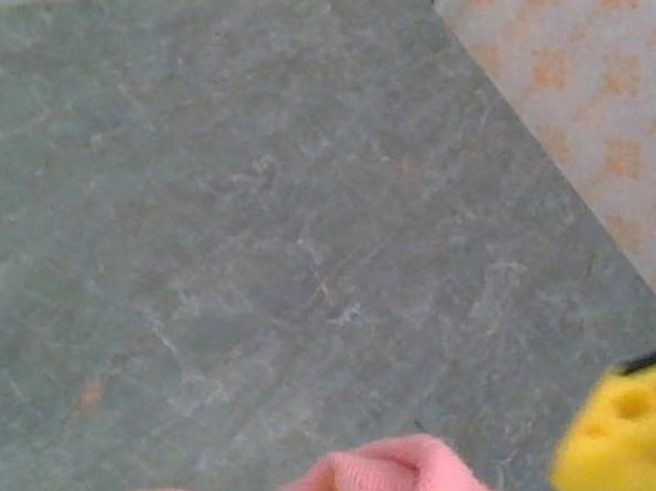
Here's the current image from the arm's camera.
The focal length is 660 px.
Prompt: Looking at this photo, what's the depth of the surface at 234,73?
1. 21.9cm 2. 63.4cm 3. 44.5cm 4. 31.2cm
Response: 2

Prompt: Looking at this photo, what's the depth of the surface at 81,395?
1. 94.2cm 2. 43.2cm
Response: 2

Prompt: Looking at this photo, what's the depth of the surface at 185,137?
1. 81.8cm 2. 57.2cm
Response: 2

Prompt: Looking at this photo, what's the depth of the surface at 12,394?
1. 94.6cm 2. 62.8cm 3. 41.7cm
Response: 3

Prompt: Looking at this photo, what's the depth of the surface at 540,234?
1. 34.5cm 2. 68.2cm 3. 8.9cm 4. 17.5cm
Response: 2

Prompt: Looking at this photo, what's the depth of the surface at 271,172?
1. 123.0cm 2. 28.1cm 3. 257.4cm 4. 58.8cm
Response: 4

